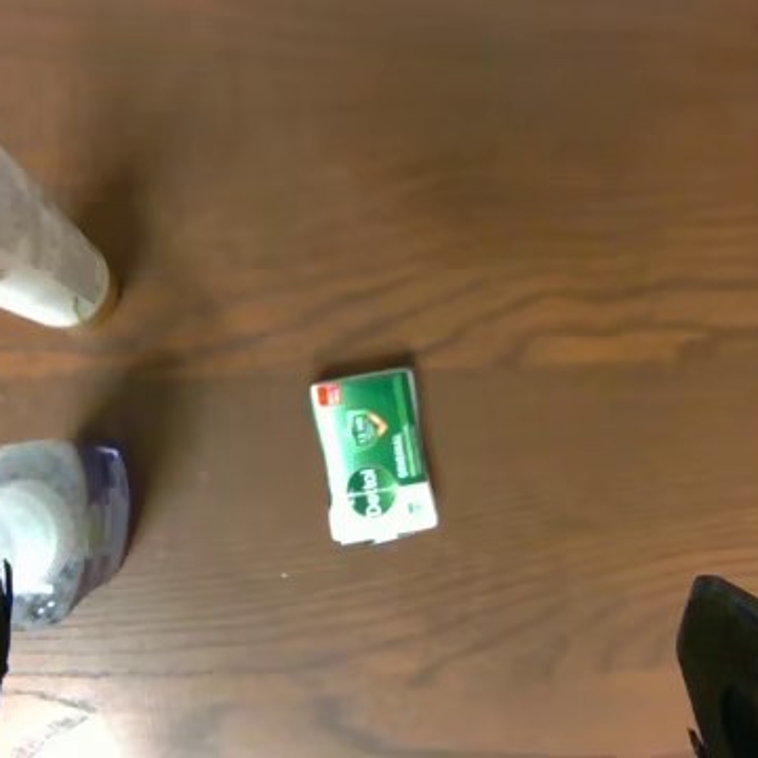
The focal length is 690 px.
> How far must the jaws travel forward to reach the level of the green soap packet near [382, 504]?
Around 0.230 m to go.
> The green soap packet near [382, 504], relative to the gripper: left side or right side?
For the green soap packet near [382, 504], it's right.
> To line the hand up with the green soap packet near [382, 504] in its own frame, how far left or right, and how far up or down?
Move 0.020 m right and 0.141 m down.
